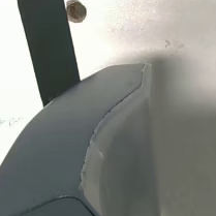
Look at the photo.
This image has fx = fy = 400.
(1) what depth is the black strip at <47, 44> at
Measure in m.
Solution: 0.178 m or so.
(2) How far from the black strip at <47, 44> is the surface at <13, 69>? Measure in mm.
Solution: They're about 21 mm apart.
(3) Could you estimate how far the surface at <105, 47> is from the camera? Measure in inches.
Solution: That's 6.9 in.
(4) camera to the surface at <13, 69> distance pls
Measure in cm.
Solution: 18.6 cm.
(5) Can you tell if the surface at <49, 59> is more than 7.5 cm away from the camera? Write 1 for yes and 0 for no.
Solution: 1
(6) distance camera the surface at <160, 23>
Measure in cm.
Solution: 16.6 cm from the camera.
